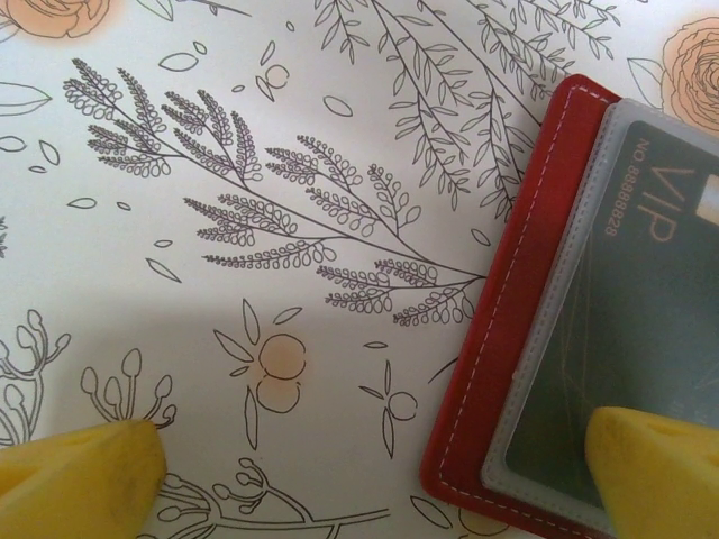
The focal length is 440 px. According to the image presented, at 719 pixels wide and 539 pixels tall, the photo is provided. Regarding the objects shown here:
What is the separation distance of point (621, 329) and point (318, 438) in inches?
2.85

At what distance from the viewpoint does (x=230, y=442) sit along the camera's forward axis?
0.314 ft

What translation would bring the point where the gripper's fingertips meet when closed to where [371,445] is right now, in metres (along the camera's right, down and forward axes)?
(0.000, 0.005, 0.005)

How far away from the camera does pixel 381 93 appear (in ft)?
0.358

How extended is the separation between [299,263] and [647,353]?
0.268 ft

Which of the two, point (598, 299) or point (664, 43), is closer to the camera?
point (598, 299)

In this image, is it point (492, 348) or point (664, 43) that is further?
point (664, 43)

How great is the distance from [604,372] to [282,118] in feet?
0.311

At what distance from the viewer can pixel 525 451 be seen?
9.4cm

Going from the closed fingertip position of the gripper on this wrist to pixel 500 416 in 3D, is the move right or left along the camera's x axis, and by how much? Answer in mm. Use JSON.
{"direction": "right", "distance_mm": 28}

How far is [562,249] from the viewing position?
9.9cm

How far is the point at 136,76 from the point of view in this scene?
104mm

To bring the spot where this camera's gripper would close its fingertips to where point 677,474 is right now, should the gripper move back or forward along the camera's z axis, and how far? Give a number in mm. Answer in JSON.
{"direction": "back", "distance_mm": 26}

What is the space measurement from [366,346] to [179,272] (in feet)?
0.151

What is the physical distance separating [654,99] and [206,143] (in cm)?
11.7

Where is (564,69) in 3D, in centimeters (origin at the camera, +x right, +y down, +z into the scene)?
(5.3, -5.3, 11.5)

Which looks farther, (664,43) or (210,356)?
(664,43)

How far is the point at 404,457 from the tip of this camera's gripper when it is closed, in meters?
0.012

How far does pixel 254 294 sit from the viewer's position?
0.328 feet

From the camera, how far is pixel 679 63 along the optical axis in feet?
0.388

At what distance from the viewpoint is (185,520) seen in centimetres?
9.3

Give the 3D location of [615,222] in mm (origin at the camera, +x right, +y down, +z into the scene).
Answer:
(58, -11, 99)

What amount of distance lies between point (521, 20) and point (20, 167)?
5.07 inches

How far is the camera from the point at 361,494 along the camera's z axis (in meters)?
0.097

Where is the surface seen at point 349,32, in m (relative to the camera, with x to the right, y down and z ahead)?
(-0.003, -0.060, 0.110)
